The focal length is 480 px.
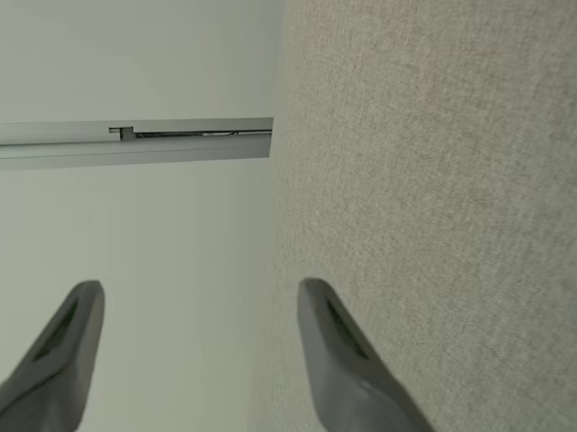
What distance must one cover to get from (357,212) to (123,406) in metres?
0.84

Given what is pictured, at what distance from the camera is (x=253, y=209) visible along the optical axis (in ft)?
2.59

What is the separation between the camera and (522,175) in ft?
0.45

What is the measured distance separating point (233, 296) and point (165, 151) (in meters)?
0.30

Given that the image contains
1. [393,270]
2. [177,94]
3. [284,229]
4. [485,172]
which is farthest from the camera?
[177,94]

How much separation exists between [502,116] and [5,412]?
137 millimetres

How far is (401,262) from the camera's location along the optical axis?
19.3 centimetres

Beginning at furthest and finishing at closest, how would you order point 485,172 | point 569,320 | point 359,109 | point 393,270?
point 359,109, point 393,270, point 485,172, point 569,320

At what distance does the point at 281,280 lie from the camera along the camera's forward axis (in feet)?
1.22

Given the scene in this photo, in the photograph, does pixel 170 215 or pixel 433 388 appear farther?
pixel 170 215

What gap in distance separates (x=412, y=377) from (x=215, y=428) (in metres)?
0.91

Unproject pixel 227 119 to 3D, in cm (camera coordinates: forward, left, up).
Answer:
(71.4, 8.9, 14.3)

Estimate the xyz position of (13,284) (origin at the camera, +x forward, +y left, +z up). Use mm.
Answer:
(722, 444, -113)

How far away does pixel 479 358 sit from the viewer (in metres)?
0.15

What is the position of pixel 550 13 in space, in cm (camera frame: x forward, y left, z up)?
(12.6, -6.1, 4.8)

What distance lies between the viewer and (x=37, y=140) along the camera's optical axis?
64.2 centimetres

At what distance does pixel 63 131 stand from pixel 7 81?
10.0cm

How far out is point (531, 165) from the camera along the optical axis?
0.13m

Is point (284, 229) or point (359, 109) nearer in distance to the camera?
point (359, 109)

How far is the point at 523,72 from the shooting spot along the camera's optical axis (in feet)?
0.44

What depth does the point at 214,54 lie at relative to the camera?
66.4 cm

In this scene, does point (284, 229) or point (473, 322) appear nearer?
point (473, 322)

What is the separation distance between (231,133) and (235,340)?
39.6 cm
